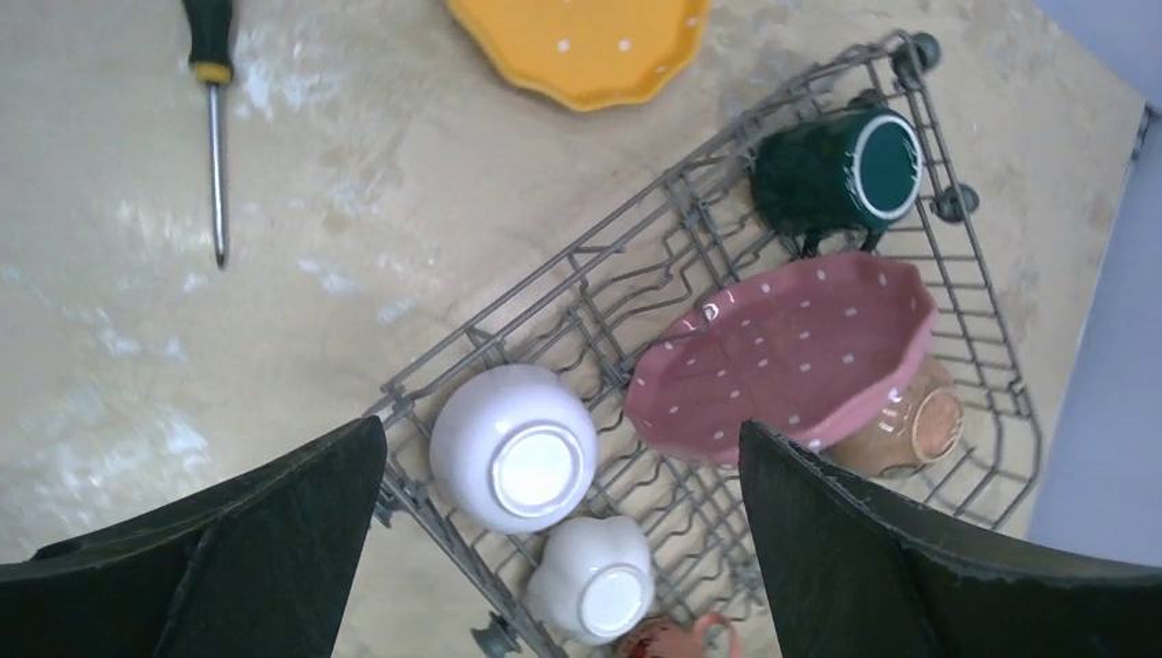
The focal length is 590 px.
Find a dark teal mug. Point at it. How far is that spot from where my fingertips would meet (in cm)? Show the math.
Where the fingertips would meet: at (559, 429), depth ≈ 14.8 cm
Dark teal mug: at (840, 163), depth ≈ 39.3 cm
Ahead = object depth - fingertip depth = 39.3 - 14.8 = 24.5 cm
Right of the fingertips ≈ 17.6 cm
Down from the fingertips ≈ -13.6 cm
Distance = sqrt(ahead^2 + right^2 + down^2) = sqrt(24.5^2 + 17.6^2 + (-13.6)^2) = 33.1 cm
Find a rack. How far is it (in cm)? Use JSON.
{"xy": [684, 240], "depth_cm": 45.6}
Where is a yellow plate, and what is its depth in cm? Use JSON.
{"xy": [591, 51], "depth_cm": 39.7}
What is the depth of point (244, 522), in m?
0.087
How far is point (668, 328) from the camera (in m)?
0.418
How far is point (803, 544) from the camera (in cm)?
10.2
